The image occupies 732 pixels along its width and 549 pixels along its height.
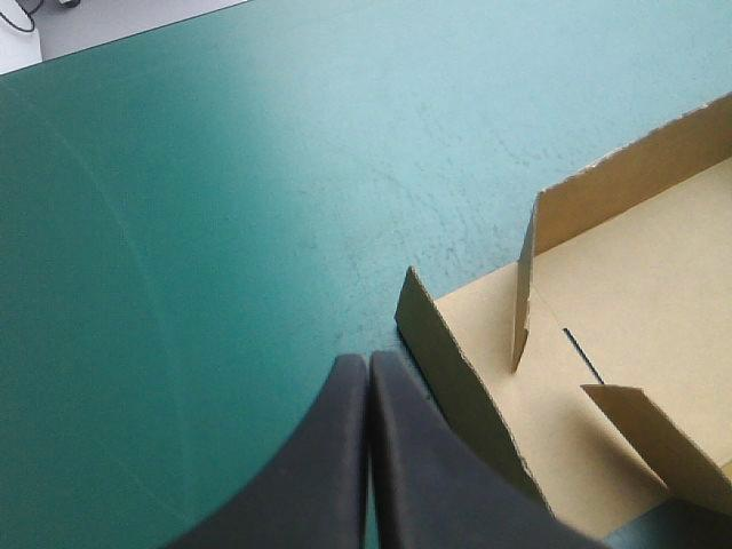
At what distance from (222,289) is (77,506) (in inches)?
6.62

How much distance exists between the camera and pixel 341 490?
0.070 metres

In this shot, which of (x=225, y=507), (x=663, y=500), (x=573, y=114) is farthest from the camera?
(x=573, y=114)

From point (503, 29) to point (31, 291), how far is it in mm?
463

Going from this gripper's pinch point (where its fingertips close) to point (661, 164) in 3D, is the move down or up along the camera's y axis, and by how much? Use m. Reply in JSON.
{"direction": "up", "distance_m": 0.088}

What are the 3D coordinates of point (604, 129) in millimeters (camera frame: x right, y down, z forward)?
(200, -96, 469)

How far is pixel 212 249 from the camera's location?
0.449 m

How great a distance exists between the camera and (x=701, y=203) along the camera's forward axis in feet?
1.409

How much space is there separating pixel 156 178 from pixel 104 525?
265 mm

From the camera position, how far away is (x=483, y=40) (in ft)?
1.716

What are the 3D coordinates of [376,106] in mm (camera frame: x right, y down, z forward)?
(13, -124, 500)

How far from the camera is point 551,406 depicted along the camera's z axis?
375mm

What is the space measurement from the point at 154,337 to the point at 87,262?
0.092 metres

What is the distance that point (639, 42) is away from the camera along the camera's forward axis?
1.660 ft

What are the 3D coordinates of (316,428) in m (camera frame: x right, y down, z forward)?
(-0.007, 0.028, 0.086)

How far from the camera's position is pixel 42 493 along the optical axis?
37.6 centimetres

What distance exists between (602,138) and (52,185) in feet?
1.523

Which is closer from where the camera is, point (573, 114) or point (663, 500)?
point (663, 500)

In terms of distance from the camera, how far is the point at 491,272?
0.419 meters

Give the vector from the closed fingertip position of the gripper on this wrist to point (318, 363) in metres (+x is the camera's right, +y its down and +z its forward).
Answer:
(-0.032, 0.051, 0.280)

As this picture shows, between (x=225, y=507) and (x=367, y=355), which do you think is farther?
(x=367, y=355)

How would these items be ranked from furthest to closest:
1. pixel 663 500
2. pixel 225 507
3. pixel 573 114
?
pixel 573 114 > pixel 663 500 > pixel 225 507

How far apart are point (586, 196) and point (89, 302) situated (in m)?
0.370

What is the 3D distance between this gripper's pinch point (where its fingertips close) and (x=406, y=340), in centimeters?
28.0

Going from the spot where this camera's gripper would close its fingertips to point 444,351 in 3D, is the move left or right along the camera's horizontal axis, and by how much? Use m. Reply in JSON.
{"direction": "right", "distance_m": 0.046}

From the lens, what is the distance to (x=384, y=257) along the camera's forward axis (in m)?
0.434
